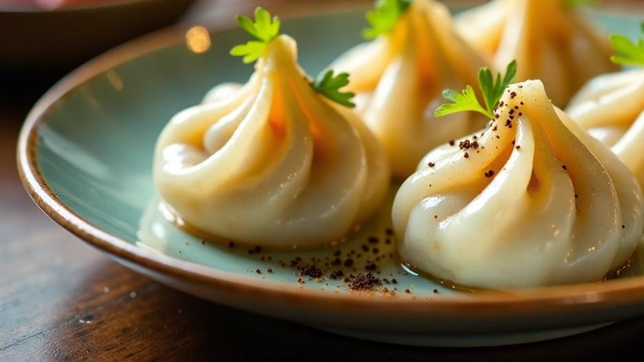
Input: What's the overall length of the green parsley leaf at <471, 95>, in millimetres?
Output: Roughly 22 mm.
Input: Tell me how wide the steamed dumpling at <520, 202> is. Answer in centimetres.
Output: I'd estimate 5.9 cm.
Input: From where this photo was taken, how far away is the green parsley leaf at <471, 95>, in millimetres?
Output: The green parsley leaf at <471, 95> sits about 335 mm away.
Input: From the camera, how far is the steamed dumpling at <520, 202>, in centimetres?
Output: Looks like 32.9 cm.
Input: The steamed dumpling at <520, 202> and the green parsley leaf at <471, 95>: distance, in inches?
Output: About 1.1 in.
